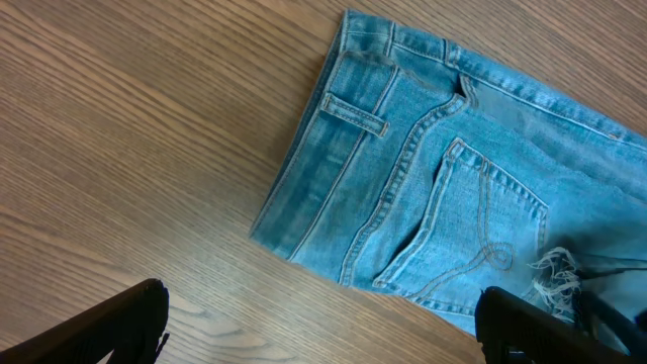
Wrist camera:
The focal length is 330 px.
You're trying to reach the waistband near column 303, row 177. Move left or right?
left
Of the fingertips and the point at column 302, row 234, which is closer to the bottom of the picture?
The fingertips
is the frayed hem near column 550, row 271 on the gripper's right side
Yes
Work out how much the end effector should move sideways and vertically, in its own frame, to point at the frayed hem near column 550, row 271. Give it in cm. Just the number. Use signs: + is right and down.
(19.5, 12.0)
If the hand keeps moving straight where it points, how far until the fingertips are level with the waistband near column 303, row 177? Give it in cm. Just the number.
14.2
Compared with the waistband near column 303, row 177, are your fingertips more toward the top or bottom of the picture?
Bottom
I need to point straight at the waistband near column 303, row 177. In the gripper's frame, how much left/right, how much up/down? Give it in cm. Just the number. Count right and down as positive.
(-1.4, 2.8)
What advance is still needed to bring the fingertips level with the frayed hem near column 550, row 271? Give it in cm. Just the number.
14.8
